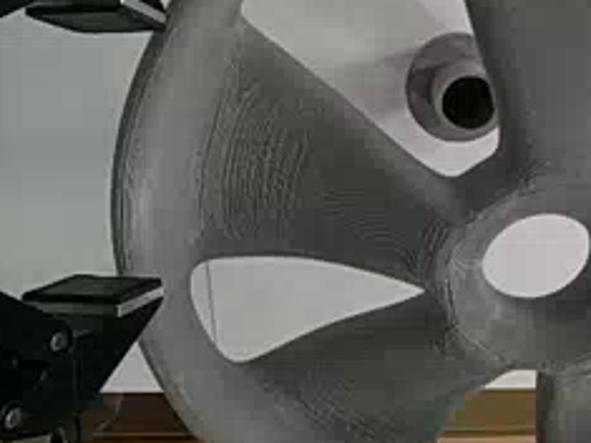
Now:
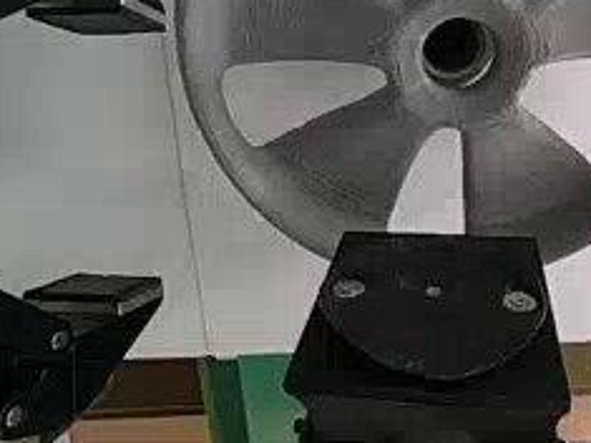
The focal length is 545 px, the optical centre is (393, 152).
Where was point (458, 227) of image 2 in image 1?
hidden
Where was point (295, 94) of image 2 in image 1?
hidden
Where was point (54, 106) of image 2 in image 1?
[83, 146]
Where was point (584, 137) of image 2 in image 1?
out of view
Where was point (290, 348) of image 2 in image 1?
hidden
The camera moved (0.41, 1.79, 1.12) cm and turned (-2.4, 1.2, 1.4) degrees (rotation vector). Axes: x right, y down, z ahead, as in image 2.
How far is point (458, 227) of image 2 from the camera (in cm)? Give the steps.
Same point in image 1: hidden, so can't triangulate
Depth by eye ≈ 45.3 cm
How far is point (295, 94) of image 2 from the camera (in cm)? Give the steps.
Same point in image 1: hidden, so can't triangulate
Depth by eye ≈ 41.1 cm
